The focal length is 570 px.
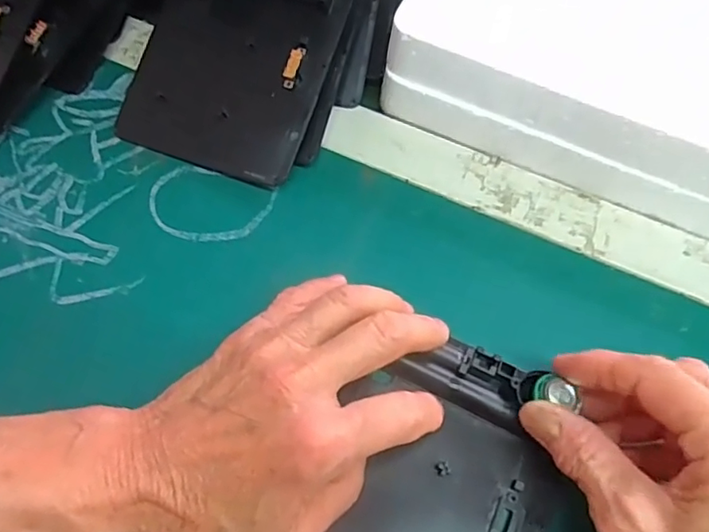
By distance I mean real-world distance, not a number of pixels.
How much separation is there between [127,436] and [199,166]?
6.34 inches

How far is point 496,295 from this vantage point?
0.311 metres

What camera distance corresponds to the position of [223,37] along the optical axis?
324 millimetres

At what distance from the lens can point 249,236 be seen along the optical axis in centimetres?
30.4

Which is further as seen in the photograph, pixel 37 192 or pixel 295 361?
pixel 37 192

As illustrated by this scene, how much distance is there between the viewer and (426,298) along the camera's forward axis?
12.14 inches

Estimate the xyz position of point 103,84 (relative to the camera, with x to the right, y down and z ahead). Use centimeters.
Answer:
(-15.7, -11.3, 34.2)

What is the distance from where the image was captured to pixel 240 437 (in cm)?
20.9

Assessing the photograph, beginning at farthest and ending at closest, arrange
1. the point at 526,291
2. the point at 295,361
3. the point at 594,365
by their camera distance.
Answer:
the point at 526,291
the point at 594,365
the point at 295,361

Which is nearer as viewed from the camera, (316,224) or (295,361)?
(295,361)

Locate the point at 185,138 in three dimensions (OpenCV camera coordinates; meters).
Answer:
(-0.098, -0.073, 0.320)

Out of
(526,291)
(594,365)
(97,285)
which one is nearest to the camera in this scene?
(594,365)

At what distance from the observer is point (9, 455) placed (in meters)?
0.197

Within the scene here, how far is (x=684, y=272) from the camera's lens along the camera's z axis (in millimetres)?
320

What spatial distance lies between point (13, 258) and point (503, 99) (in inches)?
10.67

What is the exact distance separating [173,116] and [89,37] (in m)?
0.082

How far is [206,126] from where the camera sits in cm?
31.8

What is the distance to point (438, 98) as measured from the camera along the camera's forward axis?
329 millimetres

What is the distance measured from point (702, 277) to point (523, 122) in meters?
0.123

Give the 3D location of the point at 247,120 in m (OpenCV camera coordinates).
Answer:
(-0.061, -0.081, 0.315)

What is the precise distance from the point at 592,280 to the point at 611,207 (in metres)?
0.049

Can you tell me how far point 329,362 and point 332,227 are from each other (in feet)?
0.357

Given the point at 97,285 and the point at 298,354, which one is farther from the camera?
the point at 97,285
